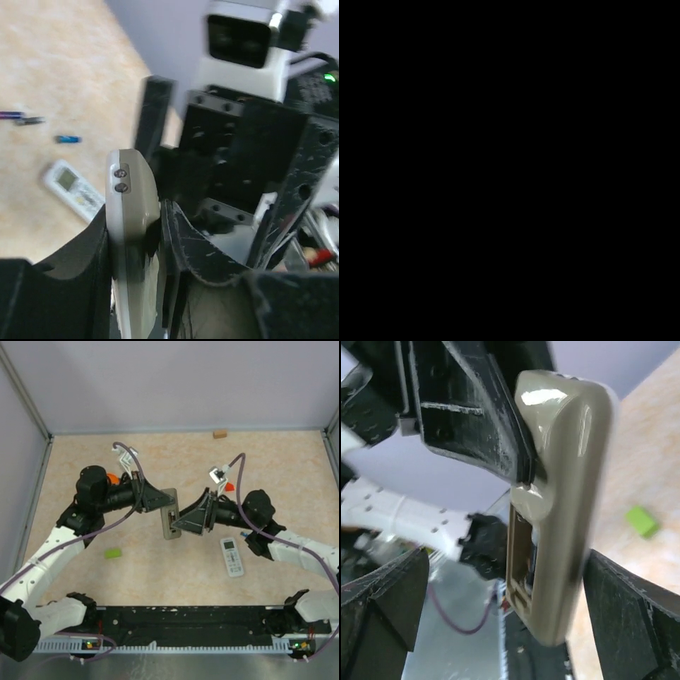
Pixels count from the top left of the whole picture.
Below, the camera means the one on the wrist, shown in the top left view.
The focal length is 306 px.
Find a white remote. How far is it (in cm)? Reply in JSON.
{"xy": [72, 189], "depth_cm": 44.0}
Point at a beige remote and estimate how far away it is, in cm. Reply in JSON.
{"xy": [133, 198], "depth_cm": 11.5}
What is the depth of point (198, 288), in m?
0.063
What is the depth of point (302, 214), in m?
0.185
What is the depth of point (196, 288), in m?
0.065
